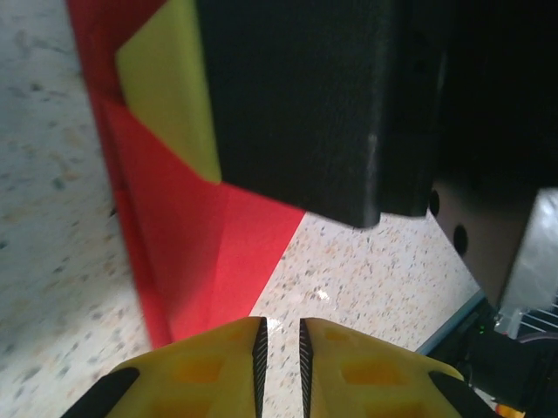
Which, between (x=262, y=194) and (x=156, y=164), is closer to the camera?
(x=262, y=194)

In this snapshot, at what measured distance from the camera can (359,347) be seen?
0.070 m

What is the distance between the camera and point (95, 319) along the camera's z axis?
10.0 cm

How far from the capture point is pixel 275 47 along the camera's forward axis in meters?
0.056

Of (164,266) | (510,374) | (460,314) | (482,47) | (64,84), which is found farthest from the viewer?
(460,314)

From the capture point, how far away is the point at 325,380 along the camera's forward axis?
0.059 meters

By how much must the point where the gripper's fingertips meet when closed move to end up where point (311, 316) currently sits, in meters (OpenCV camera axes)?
(0.016, 0.021, 0.081)

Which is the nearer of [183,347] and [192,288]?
[183,347]

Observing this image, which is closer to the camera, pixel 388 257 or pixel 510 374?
pixel 388 257

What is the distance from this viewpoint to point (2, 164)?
0.251 ft

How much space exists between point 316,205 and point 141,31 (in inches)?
1.96

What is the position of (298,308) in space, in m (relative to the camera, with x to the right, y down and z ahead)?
(0.010, 0.049, 0.165)

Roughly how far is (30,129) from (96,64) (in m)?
0.022

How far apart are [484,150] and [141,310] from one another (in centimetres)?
10.4

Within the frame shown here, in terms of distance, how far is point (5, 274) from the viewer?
0.270 ft

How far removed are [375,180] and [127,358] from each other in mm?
98

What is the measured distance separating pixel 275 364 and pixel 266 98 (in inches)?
5.51

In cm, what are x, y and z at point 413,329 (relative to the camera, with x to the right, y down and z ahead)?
(11.0, 9.9, 27.5)

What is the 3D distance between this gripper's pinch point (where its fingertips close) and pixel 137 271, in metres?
0.049

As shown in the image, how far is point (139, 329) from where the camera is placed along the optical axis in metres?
0.110

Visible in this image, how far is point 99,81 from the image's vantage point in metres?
0.085

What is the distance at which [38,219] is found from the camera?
0.084 m

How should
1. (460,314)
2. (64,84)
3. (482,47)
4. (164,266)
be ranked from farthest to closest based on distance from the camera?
(460,314) > (164,266) > (64,84) > (482,47)

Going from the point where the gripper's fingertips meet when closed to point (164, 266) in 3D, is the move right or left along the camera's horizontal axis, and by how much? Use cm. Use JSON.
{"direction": "left", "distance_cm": 3.8}

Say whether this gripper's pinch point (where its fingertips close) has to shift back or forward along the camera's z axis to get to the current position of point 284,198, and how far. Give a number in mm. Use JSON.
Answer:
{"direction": "back", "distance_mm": 23}

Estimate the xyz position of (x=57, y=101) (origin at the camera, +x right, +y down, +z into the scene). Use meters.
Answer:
(-0.053, -0.026, 0.081)

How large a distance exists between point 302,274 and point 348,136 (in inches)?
4.25
